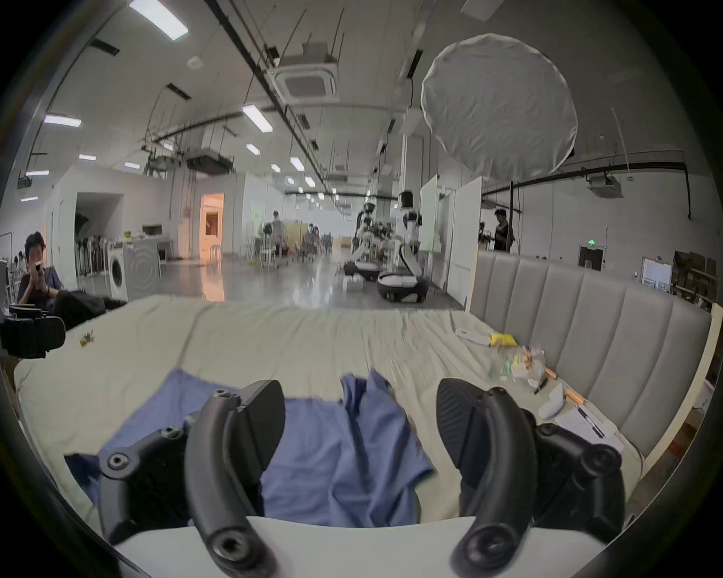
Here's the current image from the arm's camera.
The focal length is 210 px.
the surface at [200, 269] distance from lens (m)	4.57
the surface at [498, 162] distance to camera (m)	0.88
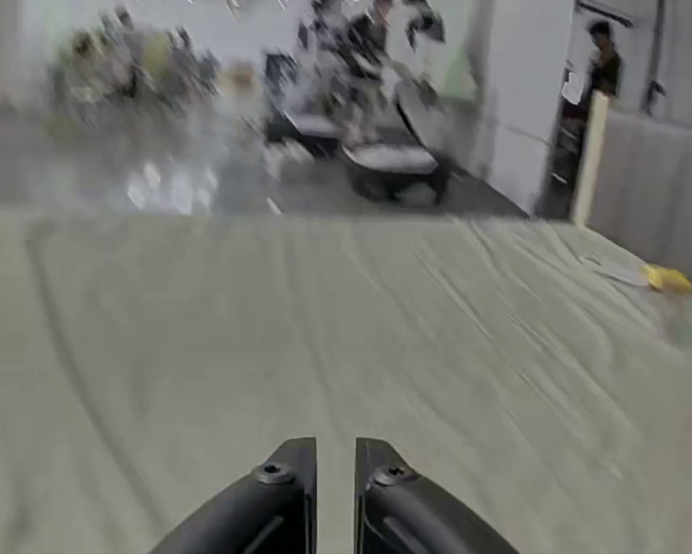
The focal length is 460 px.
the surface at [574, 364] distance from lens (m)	0.60
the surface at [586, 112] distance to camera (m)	3.65
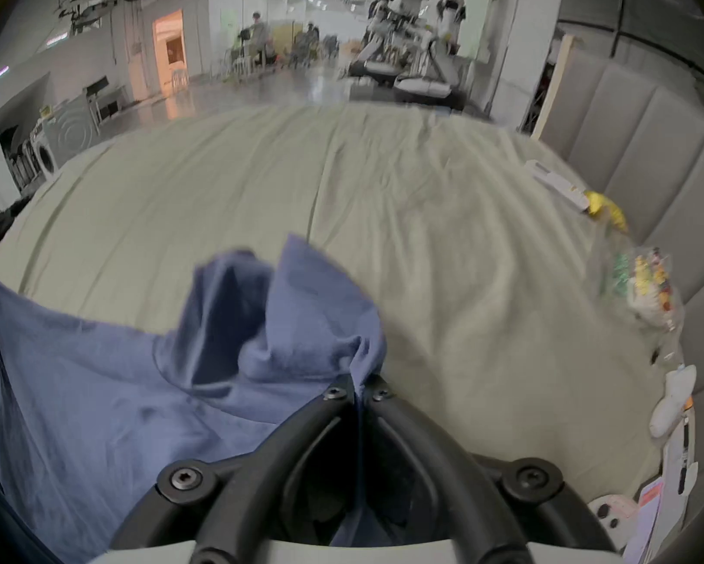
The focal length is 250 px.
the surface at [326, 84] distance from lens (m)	2.94
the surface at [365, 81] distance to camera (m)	2.43
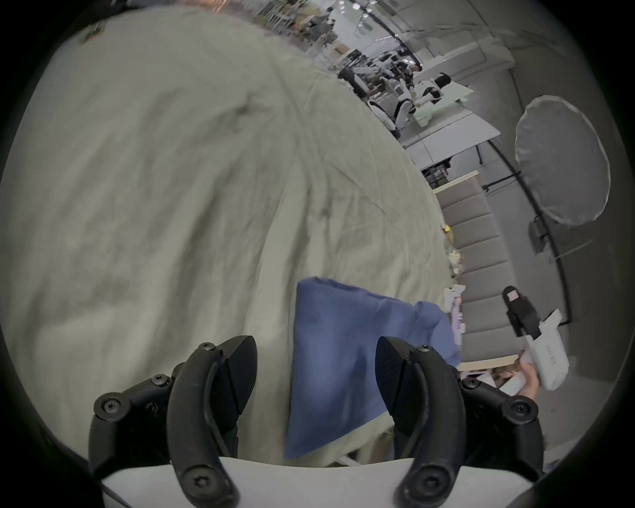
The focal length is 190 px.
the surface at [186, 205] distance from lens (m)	0.11
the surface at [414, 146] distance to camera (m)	2.83
